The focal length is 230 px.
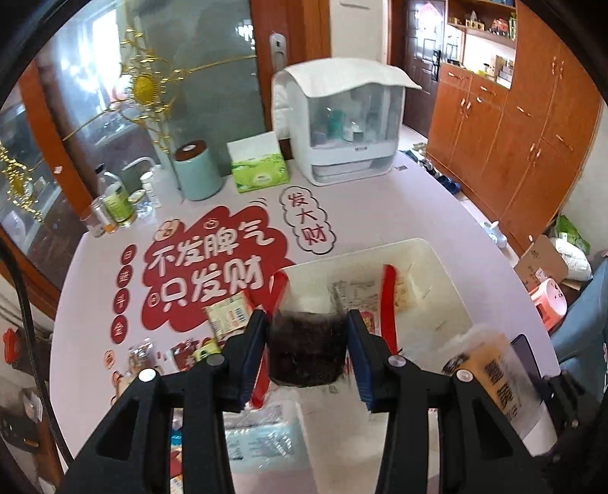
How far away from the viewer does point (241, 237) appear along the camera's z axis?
1.518 ft

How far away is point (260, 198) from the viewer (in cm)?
53.5

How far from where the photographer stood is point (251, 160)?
1.710 ft

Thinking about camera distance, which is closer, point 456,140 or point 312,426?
point 312,426

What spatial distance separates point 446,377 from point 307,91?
43.3cm

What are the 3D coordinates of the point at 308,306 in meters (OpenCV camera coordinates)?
(0.010, 0.075, 0.350)

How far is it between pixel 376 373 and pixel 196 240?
18.75 inches

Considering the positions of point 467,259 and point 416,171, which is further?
point 416,171

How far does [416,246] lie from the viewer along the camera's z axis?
1.086ft

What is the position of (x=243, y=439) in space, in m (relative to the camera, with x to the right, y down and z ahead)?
(-0.074, 0.226, 0.219)

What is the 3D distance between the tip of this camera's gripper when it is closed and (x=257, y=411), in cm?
20.3

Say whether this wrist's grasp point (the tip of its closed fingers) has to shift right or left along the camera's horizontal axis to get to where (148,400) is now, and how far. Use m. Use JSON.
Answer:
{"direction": "left", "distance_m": 0.047}

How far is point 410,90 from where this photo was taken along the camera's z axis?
7.037ft

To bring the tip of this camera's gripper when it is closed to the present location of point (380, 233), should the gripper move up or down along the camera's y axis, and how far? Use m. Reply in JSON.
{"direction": "up", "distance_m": 0.082}

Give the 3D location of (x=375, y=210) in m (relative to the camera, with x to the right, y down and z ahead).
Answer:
(0.161, -0.104, 0.489)

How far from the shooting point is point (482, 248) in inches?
16.12

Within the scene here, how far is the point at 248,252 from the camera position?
43.7 centimetres

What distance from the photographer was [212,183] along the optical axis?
1.765ft

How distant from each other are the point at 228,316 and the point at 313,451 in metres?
0.237

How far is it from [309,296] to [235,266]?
0.154 m

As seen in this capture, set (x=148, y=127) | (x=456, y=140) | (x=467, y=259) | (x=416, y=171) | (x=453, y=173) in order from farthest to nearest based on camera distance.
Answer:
(x=453, y=173) → (x=456, y=140) → (x=416, y=171) → (x=148, y=127) → (x=467, y=259)

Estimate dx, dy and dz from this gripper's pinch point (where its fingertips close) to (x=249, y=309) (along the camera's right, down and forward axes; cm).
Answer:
(-8.3, 4.7, 22.4)

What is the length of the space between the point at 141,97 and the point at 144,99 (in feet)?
0.044

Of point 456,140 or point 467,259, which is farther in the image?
point 456,140

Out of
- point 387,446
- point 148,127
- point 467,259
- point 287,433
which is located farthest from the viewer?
point 148,127

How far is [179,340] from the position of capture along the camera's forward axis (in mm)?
335

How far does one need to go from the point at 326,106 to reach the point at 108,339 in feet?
2.108
